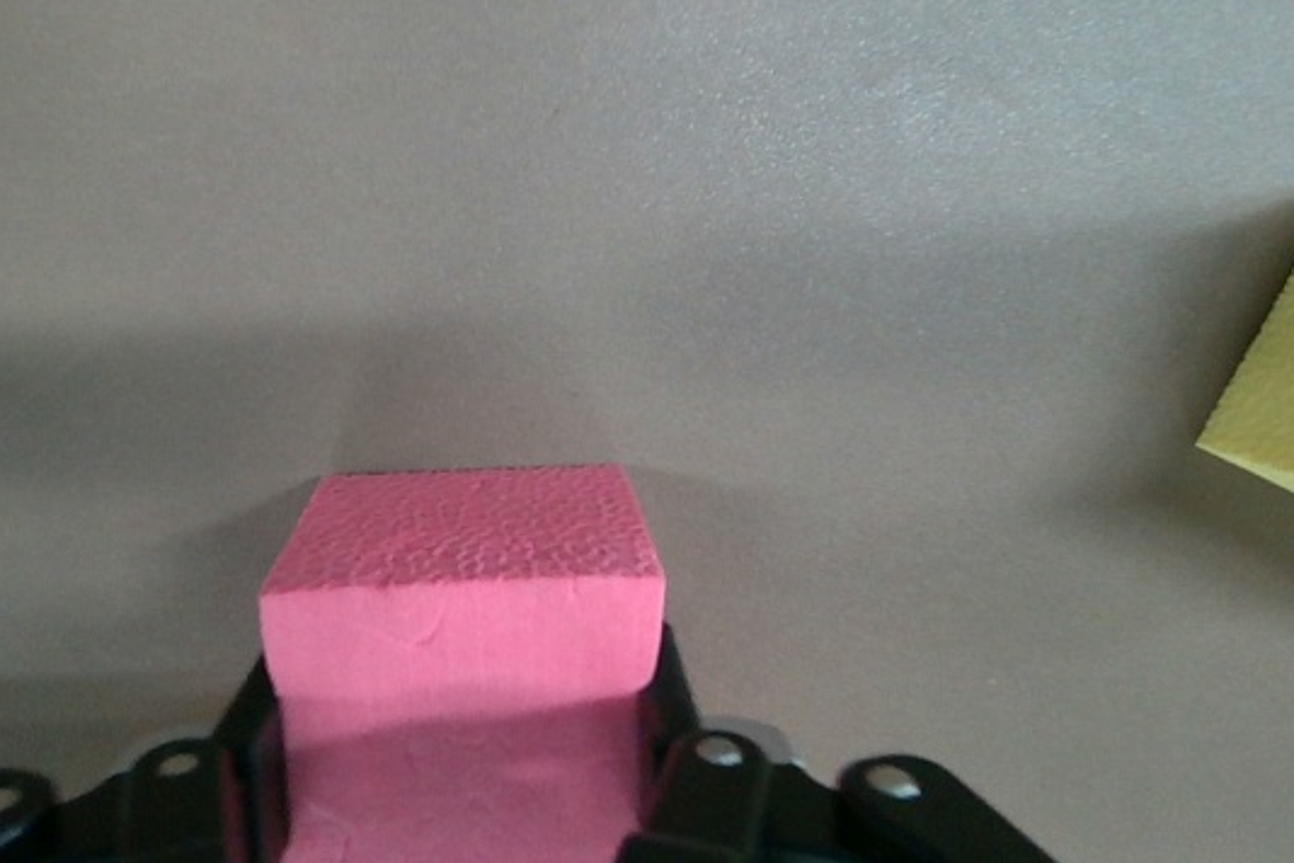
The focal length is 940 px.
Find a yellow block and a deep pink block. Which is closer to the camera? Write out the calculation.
Yellow block: at (1258, 420), depth ~ 17.6 cm
Deep pink block: at (461, 624), depth ~ 12.7 cm
Comparison: 12.7 < 17.6
Closer to the camera: deep pink block
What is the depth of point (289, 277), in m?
0.184
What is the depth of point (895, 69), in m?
0.180
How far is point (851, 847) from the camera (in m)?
0.103
